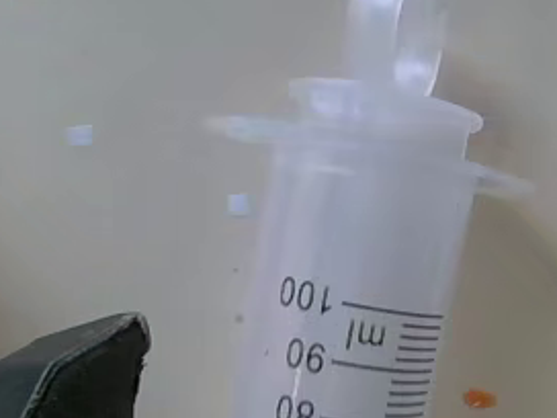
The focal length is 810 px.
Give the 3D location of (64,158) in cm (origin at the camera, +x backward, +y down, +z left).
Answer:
(-17.5, -1.0, 4.4)

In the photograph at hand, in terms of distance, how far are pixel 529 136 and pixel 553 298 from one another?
0.03 meters

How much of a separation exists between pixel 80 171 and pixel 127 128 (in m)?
0.01

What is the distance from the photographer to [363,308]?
0.14 metres

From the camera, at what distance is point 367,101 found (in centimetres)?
14.2

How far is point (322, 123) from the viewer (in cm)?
14.3

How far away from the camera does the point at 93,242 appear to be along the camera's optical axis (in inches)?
6.79

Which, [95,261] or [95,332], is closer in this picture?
[95,332]

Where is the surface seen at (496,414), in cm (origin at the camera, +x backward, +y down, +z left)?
(-15.4, 4.1, -4.3)

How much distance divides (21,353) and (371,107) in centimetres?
7.9

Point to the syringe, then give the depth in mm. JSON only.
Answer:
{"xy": [359, 380], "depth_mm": 137}

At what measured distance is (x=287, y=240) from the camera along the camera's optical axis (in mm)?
146

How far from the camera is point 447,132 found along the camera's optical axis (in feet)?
0.47

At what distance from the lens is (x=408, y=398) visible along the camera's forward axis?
140mm

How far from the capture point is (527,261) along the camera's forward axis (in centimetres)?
15.8

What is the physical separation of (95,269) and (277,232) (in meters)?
0.04
